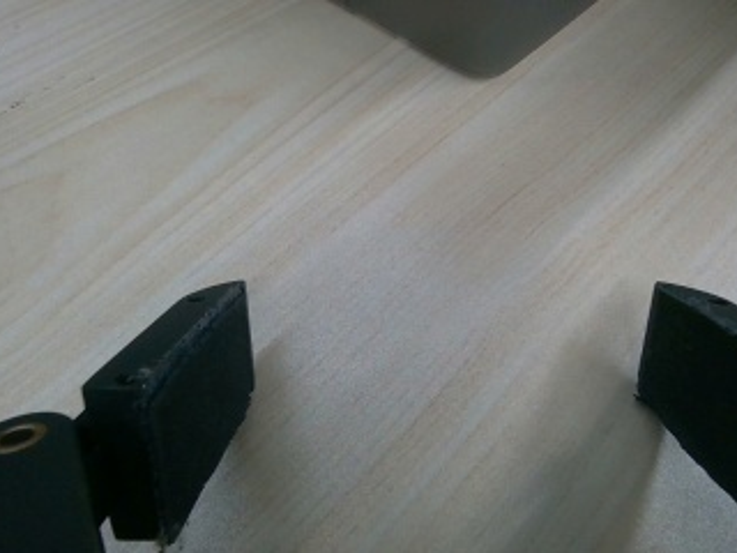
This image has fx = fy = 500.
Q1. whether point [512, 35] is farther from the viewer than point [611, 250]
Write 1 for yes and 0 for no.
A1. 1

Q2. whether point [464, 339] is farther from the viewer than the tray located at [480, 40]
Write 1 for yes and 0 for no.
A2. 0

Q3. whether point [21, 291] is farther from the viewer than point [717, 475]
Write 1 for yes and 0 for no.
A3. 1

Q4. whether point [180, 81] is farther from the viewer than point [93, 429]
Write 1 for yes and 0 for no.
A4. 1

